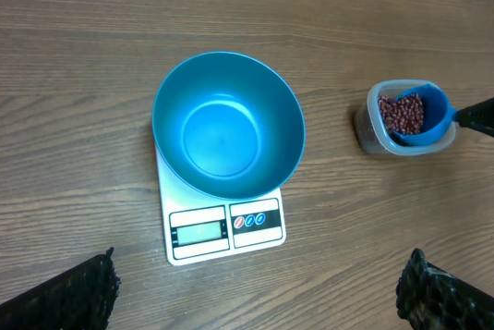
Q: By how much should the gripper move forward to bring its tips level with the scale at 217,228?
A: Approx. 0.225 m.
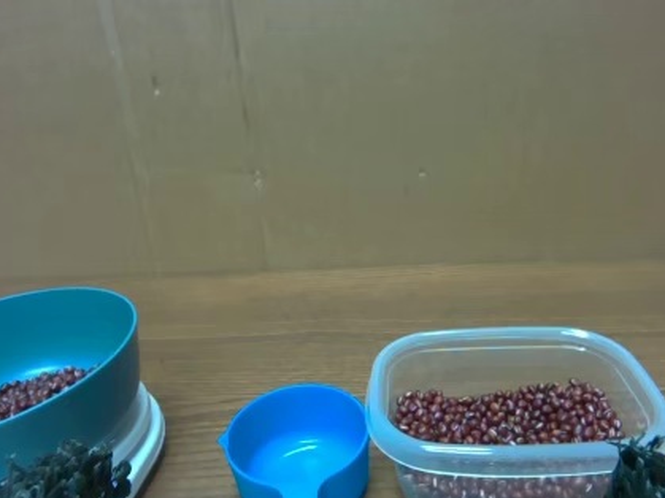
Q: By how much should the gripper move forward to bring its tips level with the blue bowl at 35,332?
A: Approx. 0.256 m.
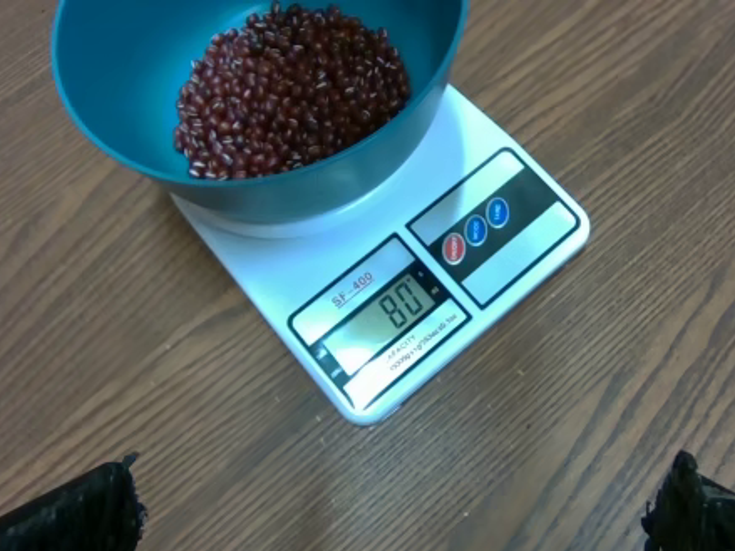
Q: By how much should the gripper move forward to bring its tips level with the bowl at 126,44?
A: Approx. 0.205 m.
